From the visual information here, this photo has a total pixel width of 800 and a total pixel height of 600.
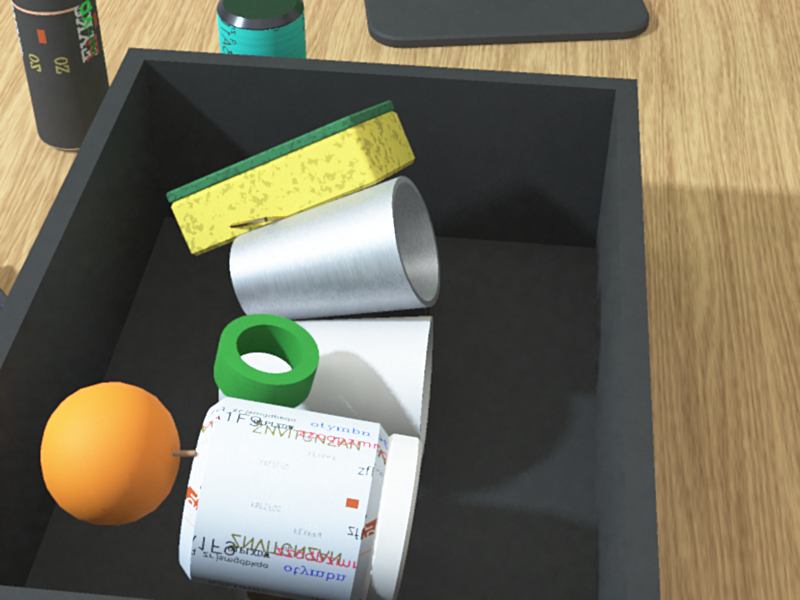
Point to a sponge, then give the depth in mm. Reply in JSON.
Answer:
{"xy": [292, 177], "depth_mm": 705}

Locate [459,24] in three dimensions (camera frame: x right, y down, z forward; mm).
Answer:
(46, -212, 1051)

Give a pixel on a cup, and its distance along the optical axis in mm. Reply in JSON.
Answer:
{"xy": [341, 257], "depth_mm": 672}

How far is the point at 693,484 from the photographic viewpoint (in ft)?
2.354

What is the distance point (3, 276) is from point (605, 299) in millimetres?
368

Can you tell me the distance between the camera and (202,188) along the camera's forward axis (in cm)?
72.2

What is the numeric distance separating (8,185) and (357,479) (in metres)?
0.439

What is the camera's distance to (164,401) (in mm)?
756

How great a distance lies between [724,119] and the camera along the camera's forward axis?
0.974m

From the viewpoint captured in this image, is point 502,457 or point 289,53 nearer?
point 502,457

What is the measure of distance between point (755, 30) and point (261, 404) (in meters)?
0.626

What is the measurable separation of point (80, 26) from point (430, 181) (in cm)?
25.0

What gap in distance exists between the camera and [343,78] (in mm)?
796

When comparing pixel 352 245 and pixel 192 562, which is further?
pixel 352 245

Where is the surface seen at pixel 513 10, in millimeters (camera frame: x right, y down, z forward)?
(89, -226, 1067)

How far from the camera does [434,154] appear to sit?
2.707ft

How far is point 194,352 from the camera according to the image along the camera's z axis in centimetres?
78.6

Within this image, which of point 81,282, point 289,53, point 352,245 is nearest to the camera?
point 352,245

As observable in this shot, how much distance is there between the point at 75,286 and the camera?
0.706m
